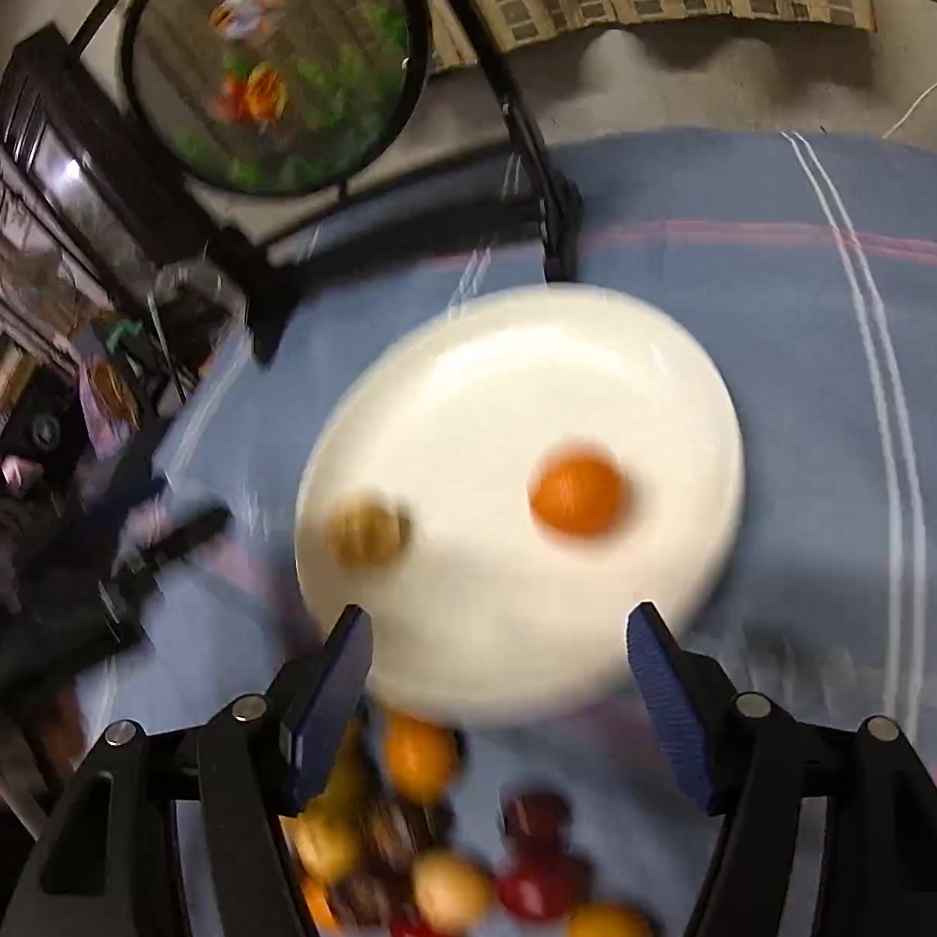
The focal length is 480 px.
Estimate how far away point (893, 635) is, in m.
0.149
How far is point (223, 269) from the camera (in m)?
0.411
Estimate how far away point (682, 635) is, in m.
0.197
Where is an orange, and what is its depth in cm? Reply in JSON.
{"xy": [579, 489], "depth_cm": 20.3}
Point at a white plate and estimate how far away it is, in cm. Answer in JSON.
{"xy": [498, 619], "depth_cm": 23.0}
